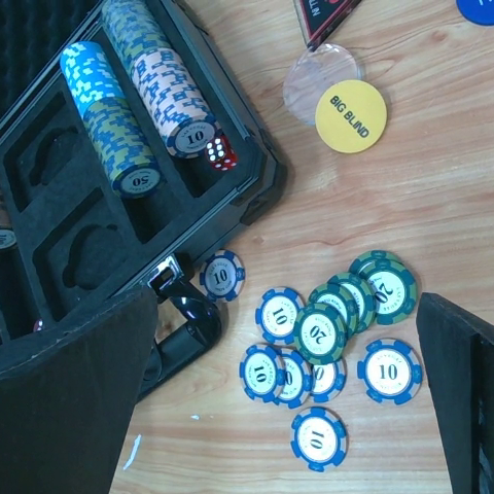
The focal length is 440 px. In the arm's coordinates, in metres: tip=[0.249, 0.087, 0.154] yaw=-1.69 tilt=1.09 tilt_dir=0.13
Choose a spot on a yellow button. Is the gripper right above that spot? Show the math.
Yellow button: at (350, 110)
Going straight down, the gripper lands at: (390, 305)
Error right in the picture ≈ -0.020 m
Error up in the picture ≈ 0.127 m
Picture right, in the arm's axes = (cos(yaw), sin(yaw)) = (cos(-1.69), sin(-1.69)) = (-0.119, -0.993)
Picture up, in the arm's axes = (-sin(yaw), cos(yaw)) = (0.993, -0.119)
Move = error right × picture right + error up × picture up = -0.020 × (-0.119, -0.993) + 0.127 × (0.993, -0.119) = (0.128, 0.005) m
New position = tip + move = (0.249, 0.087) + (0.128, 0.005) = (0.377, 0.092) m
Distance to move = √(0.128² + 0.005²) = 0.128 m
Lined up (within 0.02 m)? 0.128 ≥ 0.02, so no
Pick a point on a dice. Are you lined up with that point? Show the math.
Dice: at (220, 151)
Going straight down, the gripper lands at: (390, 305)
Error right in the picture ≈ -0.099 m
Error up in the picture ≈ 0.100 m
Picture right, in the arm's axes = (cos(yaw), sin(yaw)) = (cos(-1.69), sin(-1.69)) = (-0.119, -0.993)
Picture up, in the arm's axes = (-sin(yaw), cos(yaw)) = (0.993, -0.119)
Move = error right × picture right + error up × picture up = -0.099 × (-0.119, -0.993) + 0.100 × (0.993, -0.119) = (0.111, 0.086) m
New position = tip + move = (0.249, 0.087) + (0.111, 0.086) = (0.360, 0.173) m
Distance to move = √(0.111² + 0.086²) = 0.140 m
Lined up (within 0.02 m)? 0.140 ≥ 0.02, so no
